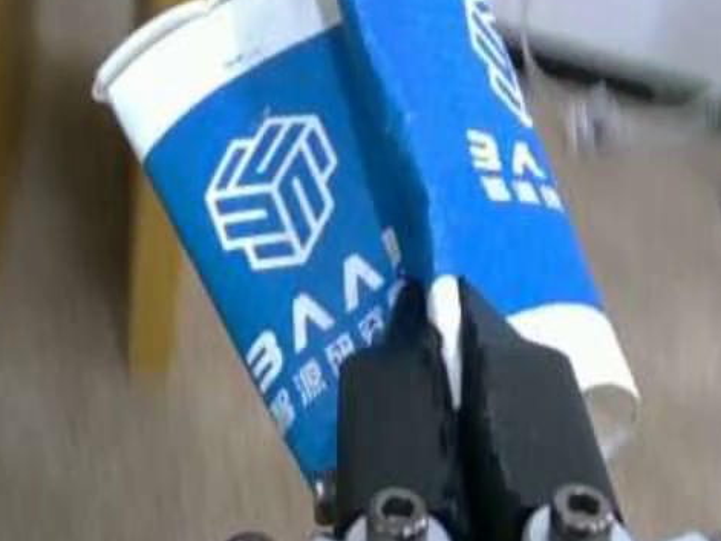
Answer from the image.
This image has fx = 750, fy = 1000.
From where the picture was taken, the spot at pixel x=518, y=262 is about 0.145 metres away.
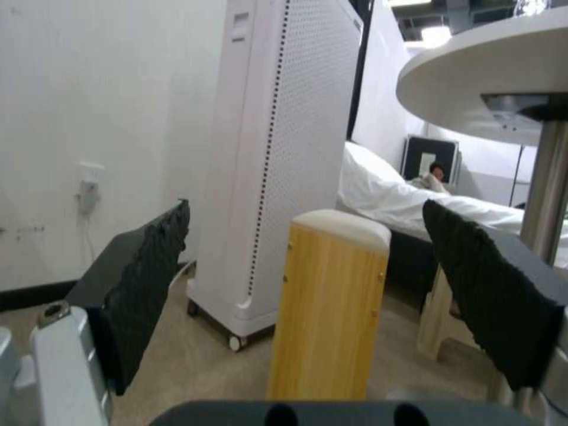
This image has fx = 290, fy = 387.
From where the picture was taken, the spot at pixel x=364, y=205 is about 1.950 metres away.
